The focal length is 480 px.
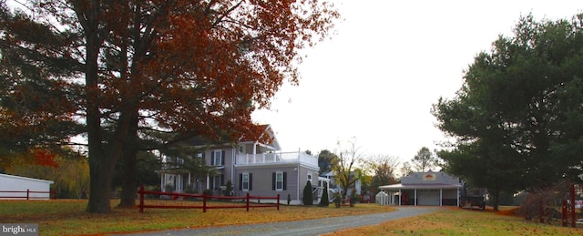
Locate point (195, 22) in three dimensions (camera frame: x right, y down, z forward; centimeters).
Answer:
(-311, -310, 1555)

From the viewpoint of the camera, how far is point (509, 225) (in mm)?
18031

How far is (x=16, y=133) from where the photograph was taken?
16.9 m

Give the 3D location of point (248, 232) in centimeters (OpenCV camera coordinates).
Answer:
(-112, 298, 1248)

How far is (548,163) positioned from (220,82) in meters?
19.4

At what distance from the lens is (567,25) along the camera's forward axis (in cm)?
2866

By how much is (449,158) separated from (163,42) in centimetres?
2239

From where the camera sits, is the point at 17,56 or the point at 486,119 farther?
the point at 486,119

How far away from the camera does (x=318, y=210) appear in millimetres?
27516

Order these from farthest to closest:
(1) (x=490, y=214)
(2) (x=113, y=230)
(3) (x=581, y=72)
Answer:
(1) (x=490, y=214), (3) (x=581, y=72), (2) (x=113, y=230)

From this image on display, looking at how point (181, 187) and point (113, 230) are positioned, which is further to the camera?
point (181, 187)

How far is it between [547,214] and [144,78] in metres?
18.8

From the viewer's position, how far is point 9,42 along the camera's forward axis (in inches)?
605

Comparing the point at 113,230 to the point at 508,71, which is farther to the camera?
the point at 508,71

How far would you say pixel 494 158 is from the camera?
1156 inches

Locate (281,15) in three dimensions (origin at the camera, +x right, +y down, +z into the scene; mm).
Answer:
(-352, -3759, 17703)

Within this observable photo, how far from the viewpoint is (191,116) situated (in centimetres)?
1764

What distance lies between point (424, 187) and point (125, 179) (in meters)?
36.9

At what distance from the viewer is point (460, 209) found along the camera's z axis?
39.4 m

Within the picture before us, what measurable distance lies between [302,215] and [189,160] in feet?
29.0

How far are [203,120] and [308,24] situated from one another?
543 cm

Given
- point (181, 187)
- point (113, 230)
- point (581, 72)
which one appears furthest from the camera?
point (181, 187)

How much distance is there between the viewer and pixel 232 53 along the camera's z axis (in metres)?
16.5
